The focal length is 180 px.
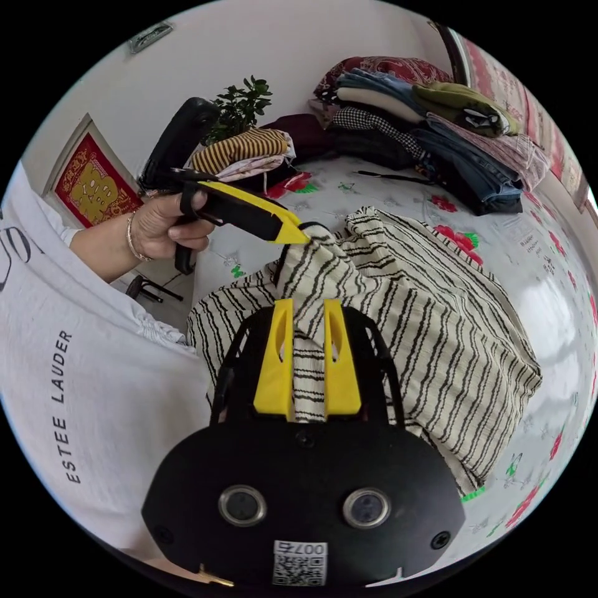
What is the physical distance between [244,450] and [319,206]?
1.894 ft

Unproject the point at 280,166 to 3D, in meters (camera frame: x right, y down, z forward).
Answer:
(-0.082, -0.541, 0.558)

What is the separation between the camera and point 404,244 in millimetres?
340

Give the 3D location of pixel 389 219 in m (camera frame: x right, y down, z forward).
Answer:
(0.222, -0.214, 0.379)

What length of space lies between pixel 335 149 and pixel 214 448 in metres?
1.009

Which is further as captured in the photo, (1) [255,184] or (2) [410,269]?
(1) [255,184]

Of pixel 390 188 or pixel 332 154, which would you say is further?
pixel 332 154

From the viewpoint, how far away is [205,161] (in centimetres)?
42.5

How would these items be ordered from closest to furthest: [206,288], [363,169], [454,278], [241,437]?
[241,437] → [454,278] → [206,288] → [363,169]

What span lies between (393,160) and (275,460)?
34.71 inches

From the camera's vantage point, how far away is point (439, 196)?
42.3 cm

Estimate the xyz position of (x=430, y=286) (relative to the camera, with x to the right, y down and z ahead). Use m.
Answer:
(0.250, -0.036, 0.282)

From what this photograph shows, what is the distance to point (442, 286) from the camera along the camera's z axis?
28.0cm

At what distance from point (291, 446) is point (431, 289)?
13.83 inches

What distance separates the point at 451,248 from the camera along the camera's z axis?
320mm

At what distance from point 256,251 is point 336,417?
0.442 m

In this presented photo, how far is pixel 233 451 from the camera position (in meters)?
0.040

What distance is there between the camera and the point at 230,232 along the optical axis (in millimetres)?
537

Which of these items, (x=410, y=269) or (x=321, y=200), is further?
(x=321, y=200)

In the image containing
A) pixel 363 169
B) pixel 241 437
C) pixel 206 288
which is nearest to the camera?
pixel 241 437

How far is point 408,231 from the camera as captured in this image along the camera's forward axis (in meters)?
0.355

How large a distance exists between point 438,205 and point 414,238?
0.793ft

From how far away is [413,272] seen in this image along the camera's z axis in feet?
0.987
